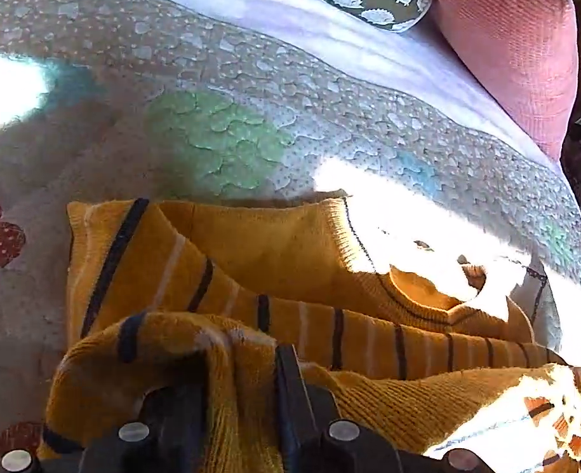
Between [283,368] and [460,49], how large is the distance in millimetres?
490

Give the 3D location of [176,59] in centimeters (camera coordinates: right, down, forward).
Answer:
(-7.3, -11.9, 23.4)

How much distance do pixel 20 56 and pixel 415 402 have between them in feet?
0.911

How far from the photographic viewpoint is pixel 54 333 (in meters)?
0.143

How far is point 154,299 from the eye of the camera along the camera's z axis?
0.131 meters

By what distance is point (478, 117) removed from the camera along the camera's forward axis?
427mm

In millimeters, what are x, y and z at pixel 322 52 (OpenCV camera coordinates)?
(32, -165, 325)

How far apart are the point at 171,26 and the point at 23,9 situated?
0.363ft

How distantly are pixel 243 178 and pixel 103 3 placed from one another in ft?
0.563

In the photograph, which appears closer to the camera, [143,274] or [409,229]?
[143,274]

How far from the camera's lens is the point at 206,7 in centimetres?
28.0

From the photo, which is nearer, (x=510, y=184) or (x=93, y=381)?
(x=93, y=381)

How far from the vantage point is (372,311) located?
0.211 m

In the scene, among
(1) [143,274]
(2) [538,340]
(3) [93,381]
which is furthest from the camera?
(2) [538,340]

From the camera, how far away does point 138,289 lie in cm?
12.8

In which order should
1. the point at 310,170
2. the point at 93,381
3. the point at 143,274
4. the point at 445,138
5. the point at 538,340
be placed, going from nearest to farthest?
the point at 93,381 < the point at 143,274 < the point at 310,170 < the point at 538,340 < the point at 445,138

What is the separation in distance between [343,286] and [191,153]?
4.42 inches

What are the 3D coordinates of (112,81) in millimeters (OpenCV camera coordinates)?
(-105, -97, 207)

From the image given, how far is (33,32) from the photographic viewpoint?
190 mm

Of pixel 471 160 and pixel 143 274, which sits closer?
pixel 143 274

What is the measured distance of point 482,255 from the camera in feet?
0.975

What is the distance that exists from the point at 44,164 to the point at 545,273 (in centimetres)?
43.8

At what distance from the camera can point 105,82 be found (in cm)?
20.5
